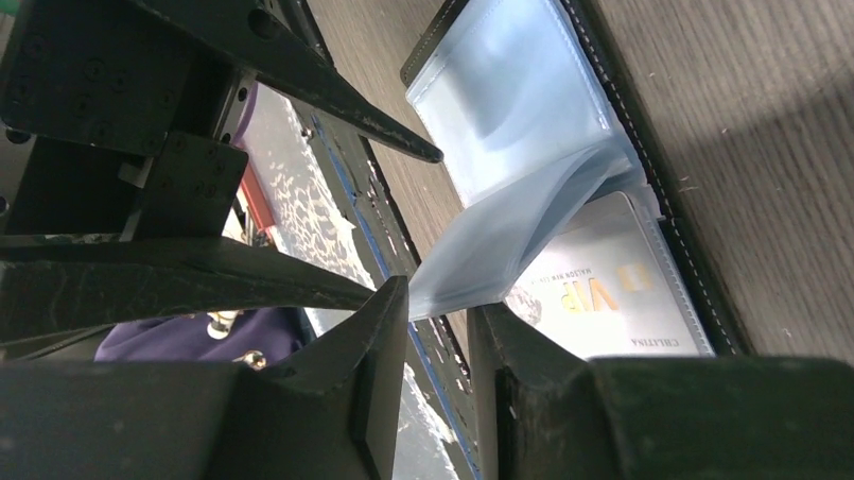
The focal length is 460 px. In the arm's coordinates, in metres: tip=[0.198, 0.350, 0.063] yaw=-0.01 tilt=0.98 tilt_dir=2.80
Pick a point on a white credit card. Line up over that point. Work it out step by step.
White credit card: at (597, 294)
Going straight down, the gripper lands at: (435, 286)
Gap right in the picture ≈ 0.030 m
Gap up in the picture ≈ -0.006 m
Picture right, in the arm's axes = (cos(yaw), sin(yaw)) = (cos(-0.01), sin(-0.01)) = (1.000, -0.010)
Picture up, in the arm's axes = (-sin(yaw), cos(yaw)) = (0.010, 1.000)
Move = gap right × picture right + gap up × picture up = 0.030 × (1.000, -0.010) + (-0.006) × (0.010, 1.000) = (0.030, -0.006) m
Goal = tip + move = (0.198, 0.350) + (0.030, -0.006) = (0.228, 0.344) m
Length of the move = √(0.030² + (-0.006)²) = 0.031 m
Lined up before the move (within 0.02 m)? 0.031 ≥ 0.02, so no
